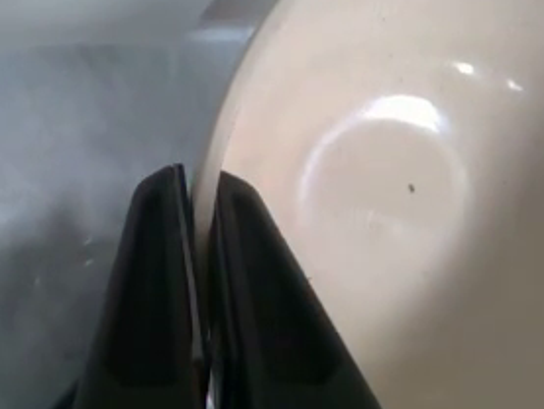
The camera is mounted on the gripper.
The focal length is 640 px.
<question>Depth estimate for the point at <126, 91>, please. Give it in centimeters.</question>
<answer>Approximately 78.9 centimeters</answer>
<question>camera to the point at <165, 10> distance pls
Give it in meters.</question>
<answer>Approximately 0.599 meters</answer>
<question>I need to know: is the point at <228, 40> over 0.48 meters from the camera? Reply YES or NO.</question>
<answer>YES</answer>
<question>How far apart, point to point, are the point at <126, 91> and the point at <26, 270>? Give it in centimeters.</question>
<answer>Approximately 25.3 centimeters</answer>
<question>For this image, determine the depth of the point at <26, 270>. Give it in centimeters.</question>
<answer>Approximately 73.2 centimeters</answer>
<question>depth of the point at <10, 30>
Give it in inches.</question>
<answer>Approximately 23.2 inches</answer>
